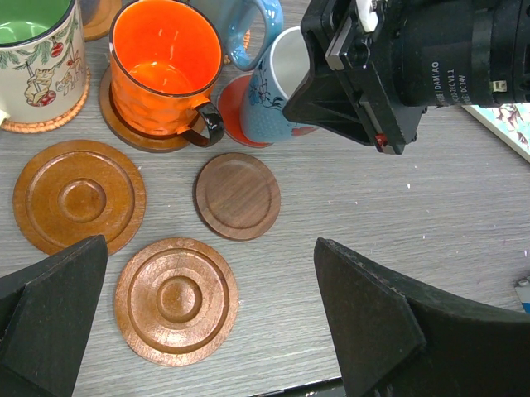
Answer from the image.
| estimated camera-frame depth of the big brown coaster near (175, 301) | 31.5 cm |
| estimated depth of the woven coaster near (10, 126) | 31.0 cm |
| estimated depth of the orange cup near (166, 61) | 34.4 cm |
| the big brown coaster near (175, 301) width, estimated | 10.6 cm |
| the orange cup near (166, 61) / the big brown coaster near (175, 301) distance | 22.5 cm |
